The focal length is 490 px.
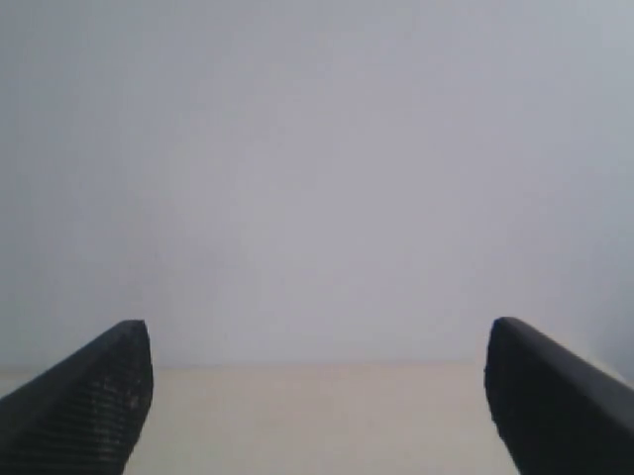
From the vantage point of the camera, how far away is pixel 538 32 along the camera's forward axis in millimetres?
619

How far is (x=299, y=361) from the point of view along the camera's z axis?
72.6cm

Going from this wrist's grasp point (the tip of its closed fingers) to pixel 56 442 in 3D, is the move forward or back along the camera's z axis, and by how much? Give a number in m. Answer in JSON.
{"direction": "back", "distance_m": 0.047}

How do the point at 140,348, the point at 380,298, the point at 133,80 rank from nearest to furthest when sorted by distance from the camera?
the point at 140,348, the point at 133,80, the point at 380,298

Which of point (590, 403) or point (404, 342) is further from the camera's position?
point (404, 342)

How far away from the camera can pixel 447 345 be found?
0.726 metres

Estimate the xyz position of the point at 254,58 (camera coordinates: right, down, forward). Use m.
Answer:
(-0.078, -0.202, 0.622)

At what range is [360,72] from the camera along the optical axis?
0.630 meters

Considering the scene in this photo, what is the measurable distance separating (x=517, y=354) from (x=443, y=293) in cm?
63.3

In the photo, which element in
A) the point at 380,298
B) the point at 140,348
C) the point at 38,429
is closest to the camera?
the point at 38,429

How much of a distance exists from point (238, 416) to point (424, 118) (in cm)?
45.0

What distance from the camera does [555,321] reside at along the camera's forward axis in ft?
2.367

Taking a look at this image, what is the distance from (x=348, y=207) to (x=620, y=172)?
37.3 cm

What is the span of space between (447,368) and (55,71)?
67.3 centimetres

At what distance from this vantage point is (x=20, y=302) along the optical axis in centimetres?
69.8

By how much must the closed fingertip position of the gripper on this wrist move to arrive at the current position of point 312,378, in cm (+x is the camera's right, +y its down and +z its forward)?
(-0.6, 19.7, 58.1)

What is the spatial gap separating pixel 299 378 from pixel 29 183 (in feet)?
1.495

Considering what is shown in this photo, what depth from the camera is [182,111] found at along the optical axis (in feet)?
2.097

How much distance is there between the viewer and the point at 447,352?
72.8 cm

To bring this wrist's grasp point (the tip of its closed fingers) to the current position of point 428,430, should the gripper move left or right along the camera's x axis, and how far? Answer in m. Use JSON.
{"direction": "right", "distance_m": 0.131}

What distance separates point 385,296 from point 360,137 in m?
0.233

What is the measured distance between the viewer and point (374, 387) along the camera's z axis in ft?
2.217

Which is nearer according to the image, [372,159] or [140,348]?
[140,348]

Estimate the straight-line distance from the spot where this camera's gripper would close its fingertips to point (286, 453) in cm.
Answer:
47.8

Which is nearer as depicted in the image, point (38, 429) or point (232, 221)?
point (38, 429)

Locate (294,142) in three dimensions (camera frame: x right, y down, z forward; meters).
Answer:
(-0.028, -0.100, 0.652)

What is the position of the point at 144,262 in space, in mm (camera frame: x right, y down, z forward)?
(-241, 63, 688)
